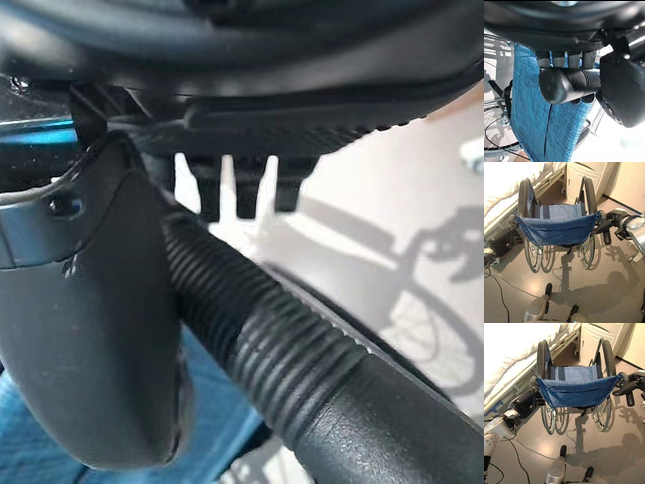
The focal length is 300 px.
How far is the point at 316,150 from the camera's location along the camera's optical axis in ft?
0.275

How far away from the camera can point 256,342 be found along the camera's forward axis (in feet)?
0.259

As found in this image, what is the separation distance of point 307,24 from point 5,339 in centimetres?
7.6

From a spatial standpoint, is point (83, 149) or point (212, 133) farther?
point (212, 133)

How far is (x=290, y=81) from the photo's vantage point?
5.5cm

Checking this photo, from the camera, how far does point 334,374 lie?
0.242 feet

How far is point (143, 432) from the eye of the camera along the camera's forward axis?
7.1 cm

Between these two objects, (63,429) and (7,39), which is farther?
(63,429)

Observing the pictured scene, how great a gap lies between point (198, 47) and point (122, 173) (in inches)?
1.11

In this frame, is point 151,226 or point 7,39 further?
point 151,226

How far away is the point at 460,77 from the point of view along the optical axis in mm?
62

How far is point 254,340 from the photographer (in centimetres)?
7.9

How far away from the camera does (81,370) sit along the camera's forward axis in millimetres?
60

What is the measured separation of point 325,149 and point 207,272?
4.6 centimetres

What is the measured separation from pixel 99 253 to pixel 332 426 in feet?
0.209

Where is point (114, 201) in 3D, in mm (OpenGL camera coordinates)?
(-26, 8, -59)

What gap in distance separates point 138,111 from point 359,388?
0.261 ft

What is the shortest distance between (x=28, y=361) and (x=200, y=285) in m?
0.045

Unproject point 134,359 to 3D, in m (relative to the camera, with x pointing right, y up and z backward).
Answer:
(-0.025, -0.027, -0.066)

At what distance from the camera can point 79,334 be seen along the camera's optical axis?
0.188 ft

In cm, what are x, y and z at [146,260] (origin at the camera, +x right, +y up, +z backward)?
(-2.2, -0.4, -6.9)
